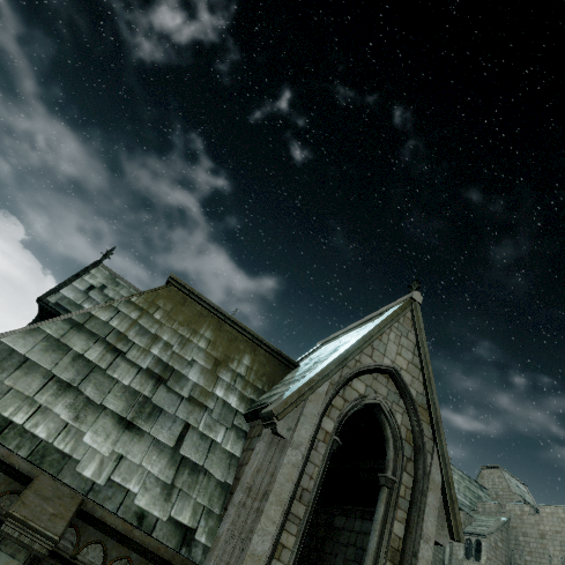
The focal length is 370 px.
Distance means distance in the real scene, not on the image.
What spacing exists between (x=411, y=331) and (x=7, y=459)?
993cm

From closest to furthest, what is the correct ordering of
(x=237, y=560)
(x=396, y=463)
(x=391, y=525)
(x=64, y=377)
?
(x=237, y=560) < (x=64, y=377) < (x=391, y=525) < (x=396, y=463)

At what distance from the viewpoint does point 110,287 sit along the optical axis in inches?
538

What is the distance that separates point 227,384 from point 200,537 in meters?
3.80

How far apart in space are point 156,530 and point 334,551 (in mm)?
5651

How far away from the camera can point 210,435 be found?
9.22 m

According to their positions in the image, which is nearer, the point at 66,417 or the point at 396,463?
the point at 66,417

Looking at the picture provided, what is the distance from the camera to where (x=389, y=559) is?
8.14 m

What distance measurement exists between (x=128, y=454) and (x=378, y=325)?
6885mm

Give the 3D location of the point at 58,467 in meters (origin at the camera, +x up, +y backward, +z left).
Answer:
(-3.42, -6.82, 4.12)

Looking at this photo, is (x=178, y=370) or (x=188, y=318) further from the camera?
(x=188, y=318)

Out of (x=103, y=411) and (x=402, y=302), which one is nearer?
(x=103, y=411)

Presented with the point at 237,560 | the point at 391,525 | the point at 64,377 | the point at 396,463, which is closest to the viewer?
the point at 237,560

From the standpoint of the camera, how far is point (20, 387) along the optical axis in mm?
7301

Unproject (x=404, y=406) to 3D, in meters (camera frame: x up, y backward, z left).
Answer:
(-3.34, -10.06, -3.25)

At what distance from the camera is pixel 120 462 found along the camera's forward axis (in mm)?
7532

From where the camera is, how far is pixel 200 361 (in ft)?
34.8

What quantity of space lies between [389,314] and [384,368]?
5.20ft

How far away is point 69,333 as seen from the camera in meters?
8.73

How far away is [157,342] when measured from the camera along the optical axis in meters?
10.1

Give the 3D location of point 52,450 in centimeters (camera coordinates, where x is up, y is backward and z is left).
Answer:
(-317, -695, 431)

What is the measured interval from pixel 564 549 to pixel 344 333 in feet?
109

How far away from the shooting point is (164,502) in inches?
297
